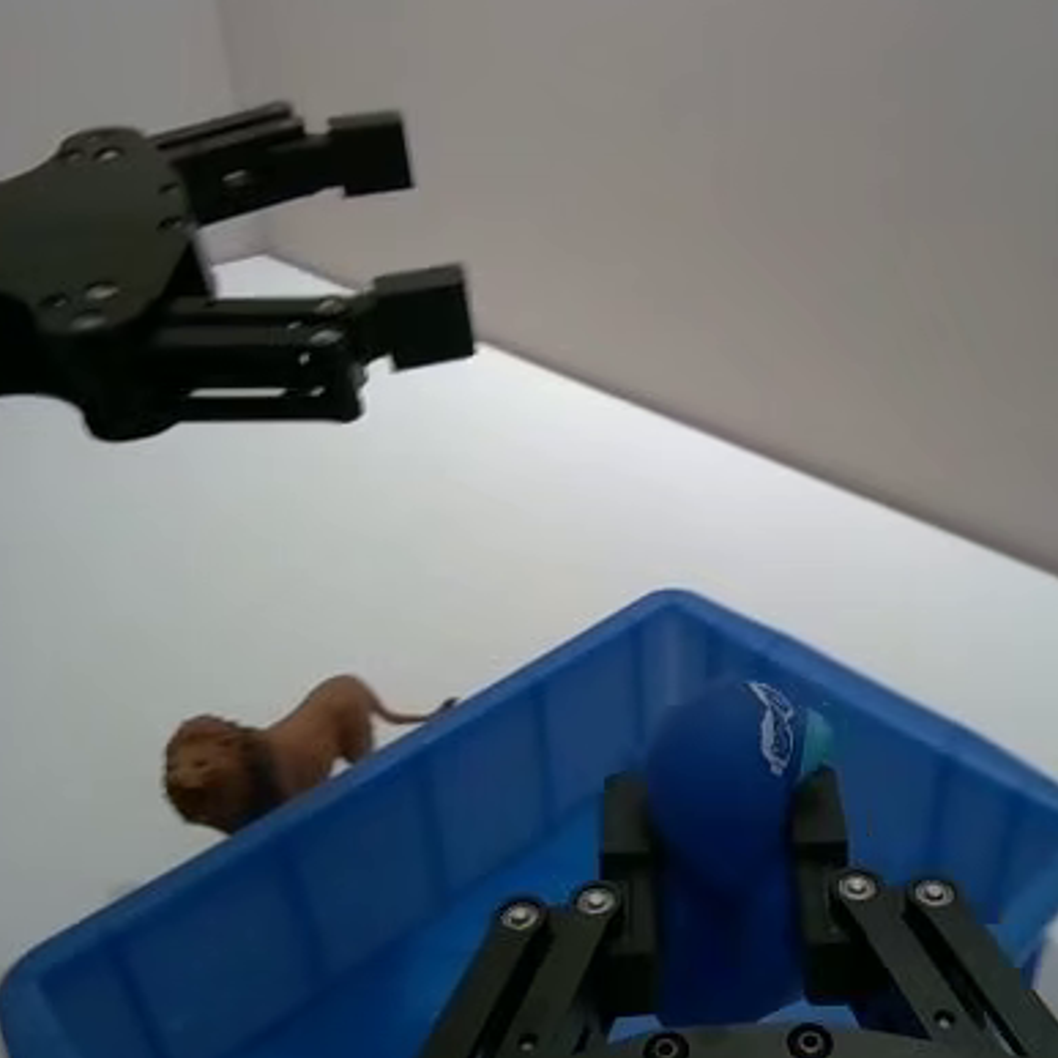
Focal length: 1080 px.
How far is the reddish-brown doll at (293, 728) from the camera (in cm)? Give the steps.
Physical size: about 8.0 cm
Opposite edges: (168, 800), (368, 686)
Size in pixels = sqrt((368 - 168)^2 + (800 - 686)^2) = 230 px
Distance = focal length * physical size / size in pixels = 1080 * 8.0 / 230 = 37.6 cm
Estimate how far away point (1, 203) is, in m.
0.222
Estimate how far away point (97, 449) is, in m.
0.655
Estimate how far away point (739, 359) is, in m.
0.635
